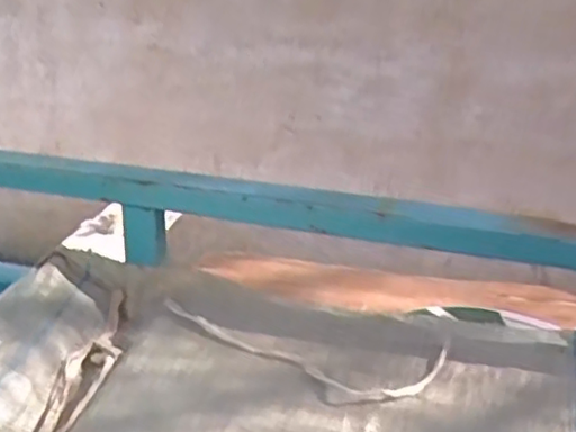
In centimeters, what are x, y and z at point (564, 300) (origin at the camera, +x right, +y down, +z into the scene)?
(28.6, 8.8, 78.9)

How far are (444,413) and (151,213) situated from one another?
34.0 centimetres

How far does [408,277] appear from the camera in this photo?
831 mm

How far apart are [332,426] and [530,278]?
1.066ft

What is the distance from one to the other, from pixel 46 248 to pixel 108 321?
173.3 cm

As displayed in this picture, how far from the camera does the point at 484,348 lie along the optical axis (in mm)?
703

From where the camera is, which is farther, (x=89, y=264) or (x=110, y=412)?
(x=89, y=264)

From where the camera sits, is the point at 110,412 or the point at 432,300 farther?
the point at 432,300

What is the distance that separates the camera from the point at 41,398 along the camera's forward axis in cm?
64.9

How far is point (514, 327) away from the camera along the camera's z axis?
29.16 inches

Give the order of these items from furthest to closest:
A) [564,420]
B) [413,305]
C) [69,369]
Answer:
[413,305]
[69,369]
[564,420]

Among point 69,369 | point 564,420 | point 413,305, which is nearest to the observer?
point 564,420

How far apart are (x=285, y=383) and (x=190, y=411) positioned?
3.54 inches

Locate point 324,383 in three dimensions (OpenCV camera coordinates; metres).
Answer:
(0.031, 0.145, 0.645)

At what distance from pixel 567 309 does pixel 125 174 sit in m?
0.469

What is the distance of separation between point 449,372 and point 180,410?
0.780 feet

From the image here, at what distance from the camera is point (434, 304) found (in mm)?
773

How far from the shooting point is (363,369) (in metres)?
0.673

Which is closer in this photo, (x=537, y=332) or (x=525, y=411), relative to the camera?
(x=525, y=411)

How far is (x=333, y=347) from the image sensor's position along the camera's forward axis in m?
0.697

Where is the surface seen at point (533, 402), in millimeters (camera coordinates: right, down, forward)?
(203, 155, 629)

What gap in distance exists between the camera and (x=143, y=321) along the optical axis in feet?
2.443

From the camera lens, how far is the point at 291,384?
65.6cm
